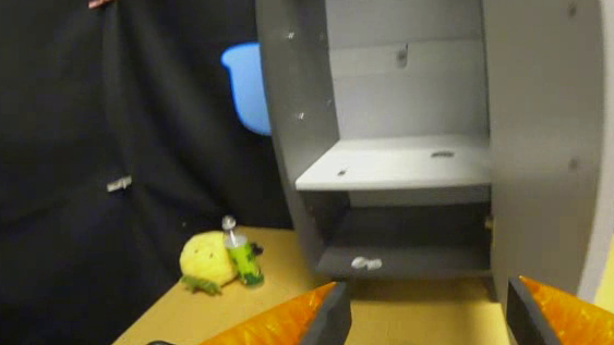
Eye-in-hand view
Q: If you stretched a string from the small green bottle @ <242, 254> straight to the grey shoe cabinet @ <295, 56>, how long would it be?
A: 49.7 centimeters
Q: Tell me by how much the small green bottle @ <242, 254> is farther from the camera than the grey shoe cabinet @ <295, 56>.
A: Something like 17.4 centimeters.
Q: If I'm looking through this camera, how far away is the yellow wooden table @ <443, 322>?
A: About 58.8 centimeters from the camera.
